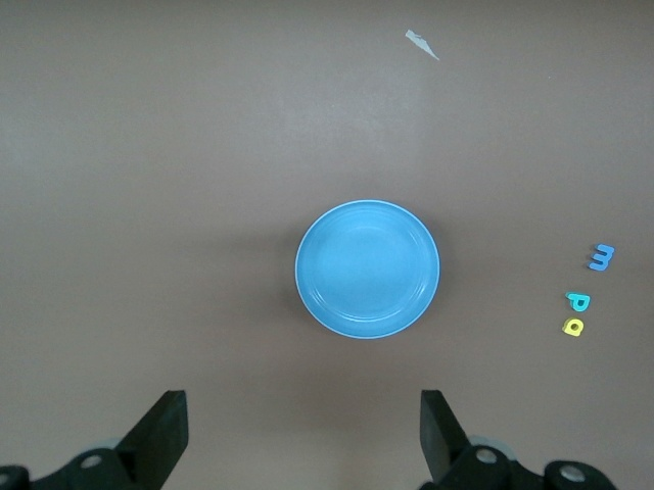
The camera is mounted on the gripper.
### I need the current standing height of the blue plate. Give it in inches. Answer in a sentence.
I'd say 0.8 inches.

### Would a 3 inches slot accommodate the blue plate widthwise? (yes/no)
no

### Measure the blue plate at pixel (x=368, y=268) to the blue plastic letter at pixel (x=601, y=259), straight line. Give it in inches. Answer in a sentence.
That's roughly 12.8 inches.

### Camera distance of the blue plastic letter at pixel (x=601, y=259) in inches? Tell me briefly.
Approximately 21.6 inches.

